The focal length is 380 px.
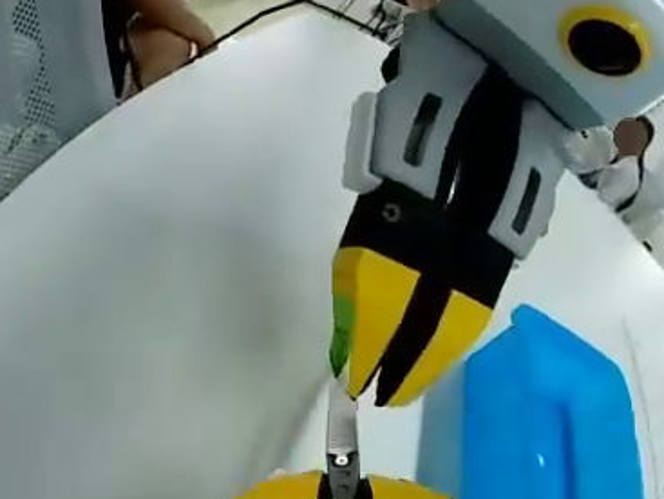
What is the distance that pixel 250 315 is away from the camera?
0.172m

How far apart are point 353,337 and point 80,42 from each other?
0.835 feet

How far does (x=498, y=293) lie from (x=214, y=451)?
0.392 feet

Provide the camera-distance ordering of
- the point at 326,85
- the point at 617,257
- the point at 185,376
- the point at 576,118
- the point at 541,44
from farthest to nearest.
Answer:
the point at 617,257, the point at 326,85, the point at 185,376, the point at 576,118, the point at 541,44

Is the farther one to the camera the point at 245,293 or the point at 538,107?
the point at 245,293

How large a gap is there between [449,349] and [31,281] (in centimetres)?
17.5

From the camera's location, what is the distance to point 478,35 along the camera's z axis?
10.4cm

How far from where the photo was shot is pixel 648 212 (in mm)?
1765

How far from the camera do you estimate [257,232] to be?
20.8 centimetres

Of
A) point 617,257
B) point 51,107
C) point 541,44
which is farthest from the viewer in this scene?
point 617,257

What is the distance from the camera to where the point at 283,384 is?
0.157m

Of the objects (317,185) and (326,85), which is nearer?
(317,185)

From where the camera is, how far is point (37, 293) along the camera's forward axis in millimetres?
130

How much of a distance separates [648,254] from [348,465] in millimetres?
1079

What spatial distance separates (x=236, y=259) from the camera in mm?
190

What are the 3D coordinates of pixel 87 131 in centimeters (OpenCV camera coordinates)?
(-15.6, -8.2, 20.2)

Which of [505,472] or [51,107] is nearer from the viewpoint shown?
[505,472]

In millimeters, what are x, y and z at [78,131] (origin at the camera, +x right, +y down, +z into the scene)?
(-179, -91, 220)

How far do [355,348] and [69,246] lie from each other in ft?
0.465

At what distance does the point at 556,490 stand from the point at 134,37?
0.920m

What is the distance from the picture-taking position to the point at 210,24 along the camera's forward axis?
92.94 inches

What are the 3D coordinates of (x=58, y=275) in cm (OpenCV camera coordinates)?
(-12.3, 0.7, 14.0)

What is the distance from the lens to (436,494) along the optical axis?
8.2 cm
